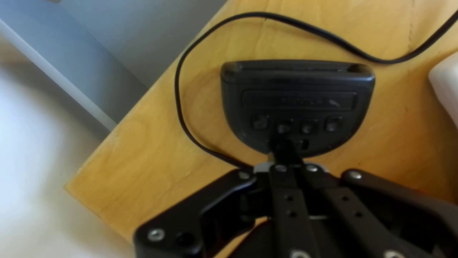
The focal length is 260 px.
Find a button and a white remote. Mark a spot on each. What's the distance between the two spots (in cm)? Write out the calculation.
Button: pixel (334, 121), depth ≈ 16.5 cm
White remote: pixel (444, 72), depth ≈ 17.3 cm
Offset across the image ≈ 8.2 cm
Depth offset = 17.3 - 16.5 = 0.8 cm
Total distance = √(offset across the image² + depth offset²) = √(8.2² + 0.8²) = 8.2 cm
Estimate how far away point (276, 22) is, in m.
0.19
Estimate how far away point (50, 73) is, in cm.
28.1
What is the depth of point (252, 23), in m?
0.19
